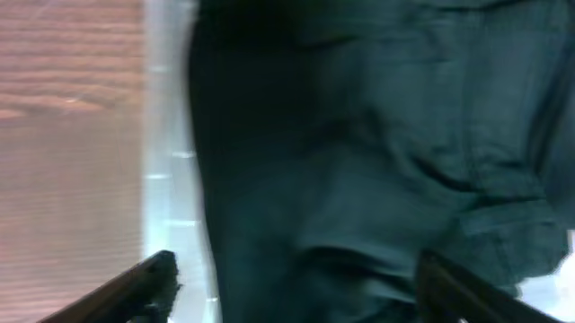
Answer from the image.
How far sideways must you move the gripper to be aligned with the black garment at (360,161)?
Right: 7 centimeters.
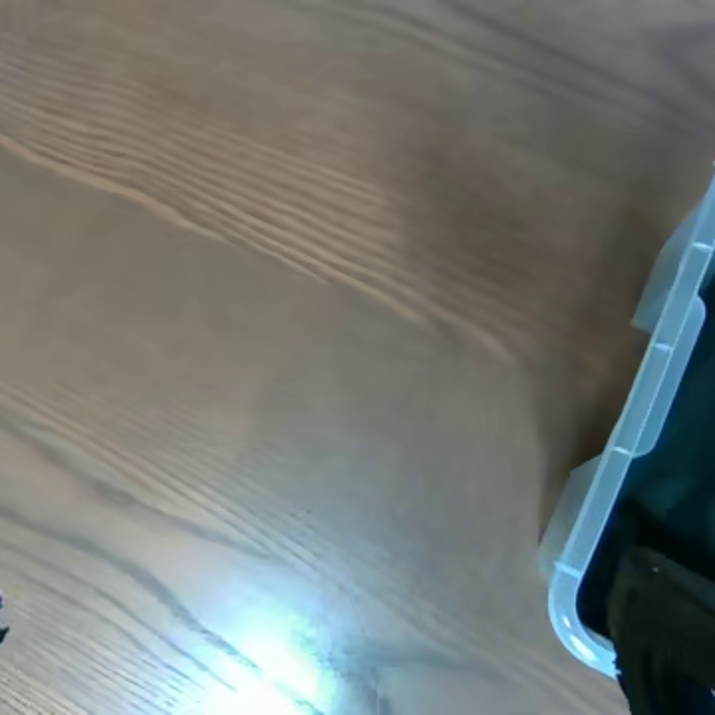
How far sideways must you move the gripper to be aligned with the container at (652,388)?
Right: 17 centimeters.
